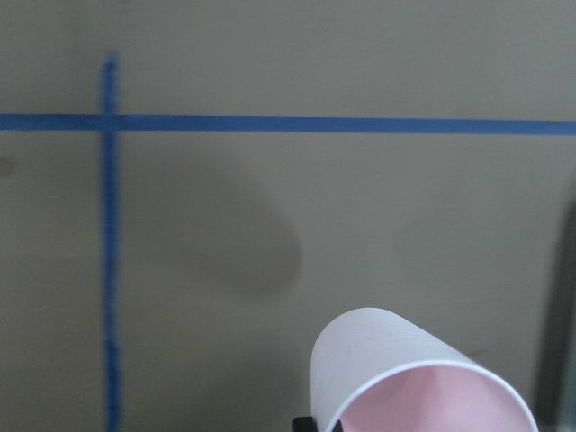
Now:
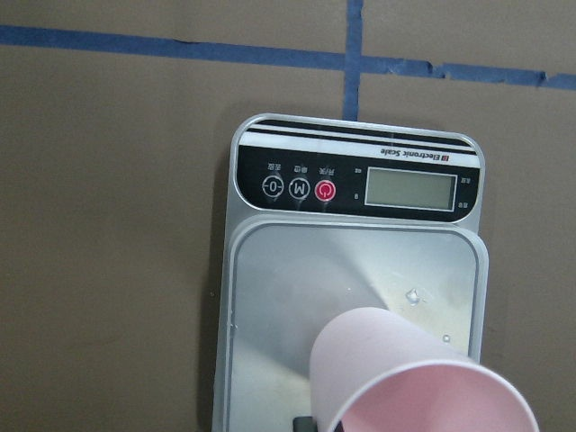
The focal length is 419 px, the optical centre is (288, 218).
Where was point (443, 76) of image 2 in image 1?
out of view
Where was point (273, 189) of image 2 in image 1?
out of view
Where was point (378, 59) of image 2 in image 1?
out of view
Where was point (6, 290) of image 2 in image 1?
hidden
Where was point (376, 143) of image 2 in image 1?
out of view
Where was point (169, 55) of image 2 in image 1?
[511, 135]
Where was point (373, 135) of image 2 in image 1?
out of view
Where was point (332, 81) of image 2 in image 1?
out of view
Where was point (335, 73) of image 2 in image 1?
out of view
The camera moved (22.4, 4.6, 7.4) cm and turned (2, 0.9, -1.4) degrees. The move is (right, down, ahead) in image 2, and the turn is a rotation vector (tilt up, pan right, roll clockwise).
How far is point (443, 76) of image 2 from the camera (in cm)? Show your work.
Match in image 1: out of view, so can't triangulate
Depth ≈ 25.8 cm
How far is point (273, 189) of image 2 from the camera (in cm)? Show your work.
Match in image 1: out of view, so can't triangulate
Depth ≈ 22.9 cm
